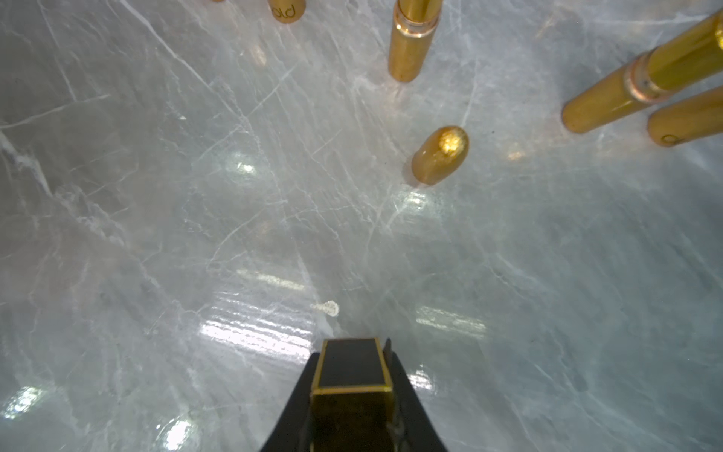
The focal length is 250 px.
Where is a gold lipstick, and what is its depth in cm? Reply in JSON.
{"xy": [415, 24], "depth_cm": 10.1}
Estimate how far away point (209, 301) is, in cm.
13.9
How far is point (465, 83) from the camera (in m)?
0.137
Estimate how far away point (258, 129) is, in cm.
14.1
